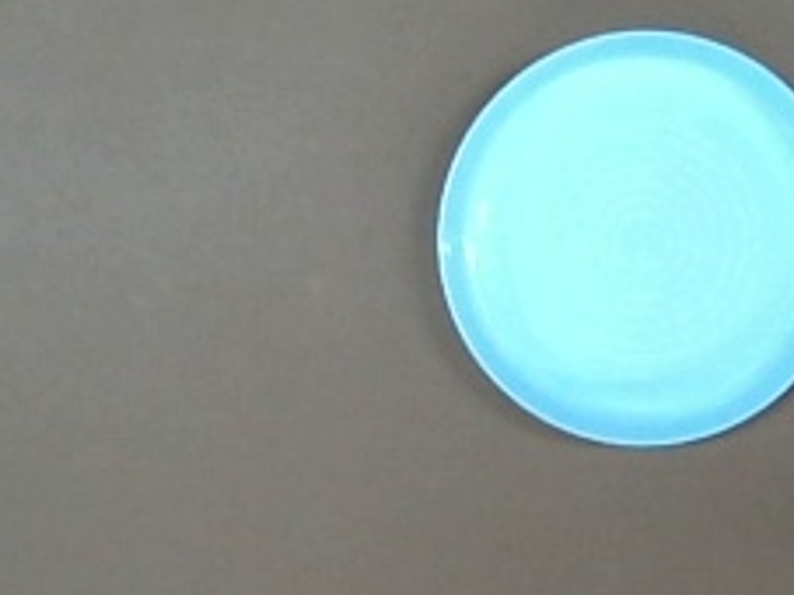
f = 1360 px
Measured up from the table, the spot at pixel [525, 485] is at zero centimetres.
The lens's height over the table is sixty-three centimetres.
